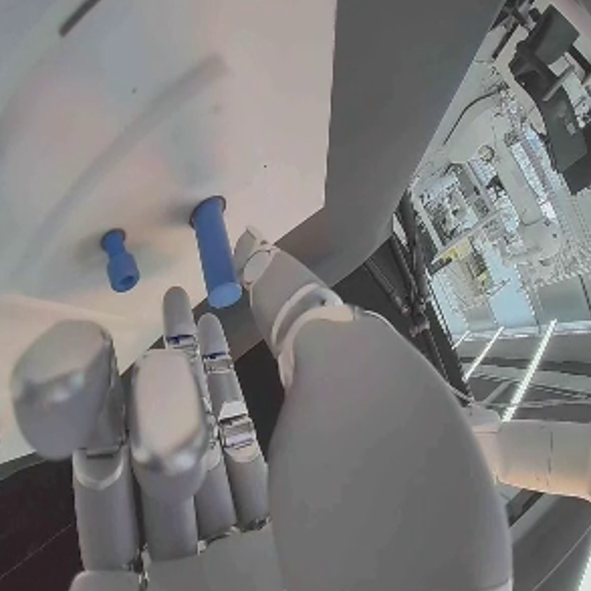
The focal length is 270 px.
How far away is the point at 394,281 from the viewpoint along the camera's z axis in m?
0.711

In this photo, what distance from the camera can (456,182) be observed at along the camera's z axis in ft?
10.031

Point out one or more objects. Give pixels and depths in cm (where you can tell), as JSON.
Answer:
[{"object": "small blue peg", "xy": [120, 255], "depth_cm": 10.4}, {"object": "board", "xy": [37, 126]}, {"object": "long blue peg", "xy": [214, 251], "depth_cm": 12.7}]

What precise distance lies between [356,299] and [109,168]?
2.096 feet

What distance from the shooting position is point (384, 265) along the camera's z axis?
0.720m

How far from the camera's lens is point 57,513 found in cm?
49.0

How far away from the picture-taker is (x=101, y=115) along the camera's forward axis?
7.1cm

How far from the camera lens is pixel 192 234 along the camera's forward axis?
0.156 metres

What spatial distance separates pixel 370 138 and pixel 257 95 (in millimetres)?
122

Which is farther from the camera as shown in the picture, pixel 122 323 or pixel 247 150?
pixel 122 323

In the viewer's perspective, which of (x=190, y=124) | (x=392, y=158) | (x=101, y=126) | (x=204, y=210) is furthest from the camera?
(x=392, y=158)

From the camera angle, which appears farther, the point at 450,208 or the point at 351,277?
the point at 450,208

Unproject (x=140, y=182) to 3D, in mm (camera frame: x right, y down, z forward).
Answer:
(-63, -40, 101)

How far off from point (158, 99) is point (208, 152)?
0.121 ft

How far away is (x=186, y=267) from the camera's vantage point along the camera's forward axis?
0.179m

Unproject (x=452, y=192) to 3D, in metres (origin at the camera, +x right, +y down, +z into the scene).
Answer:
(1.953, -1.108, 3.090)

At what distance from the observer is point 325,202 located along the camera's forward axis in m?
0.254

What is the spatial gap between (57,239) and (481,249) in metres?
3.810
